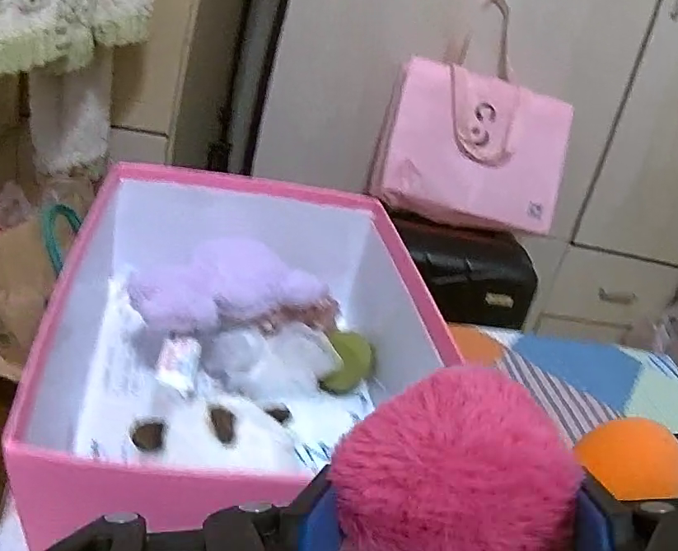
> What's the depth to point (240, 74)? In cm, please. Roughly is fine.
130 cm
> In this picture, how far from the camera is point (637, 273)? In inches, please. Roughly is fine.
51 in
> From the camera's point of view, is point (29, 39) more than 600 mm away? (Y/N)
Y
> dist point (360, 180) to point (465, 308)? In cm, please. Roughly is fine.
32 cm
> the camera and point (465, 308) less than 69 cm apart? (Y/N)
N
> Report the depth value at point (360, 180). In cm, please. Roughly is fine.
116 cm
